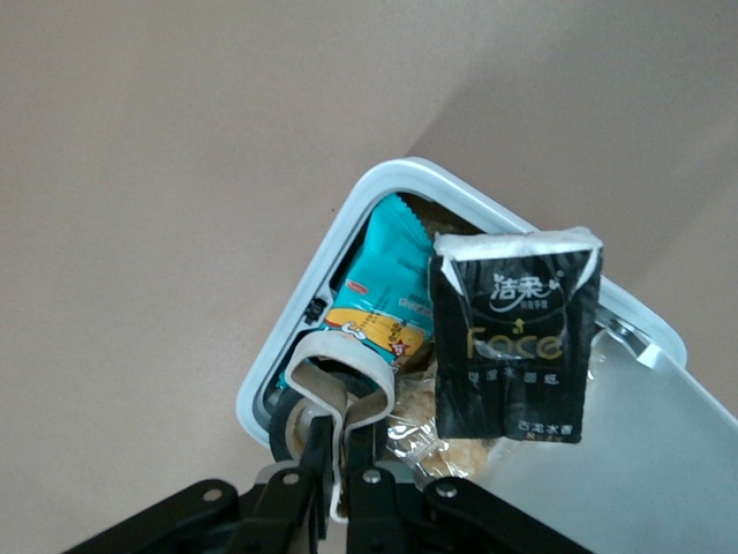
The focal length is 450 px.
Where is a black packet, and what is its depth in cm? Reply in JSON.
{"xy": [517, 335], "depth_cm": 14.4}
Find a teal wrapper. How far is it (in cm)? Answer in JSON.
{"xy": [376, 289], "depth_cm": 17.3}
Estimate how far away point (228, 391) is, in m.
0.335
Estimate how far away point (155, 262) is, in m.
0.316
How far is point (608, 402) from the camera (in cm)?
19.3
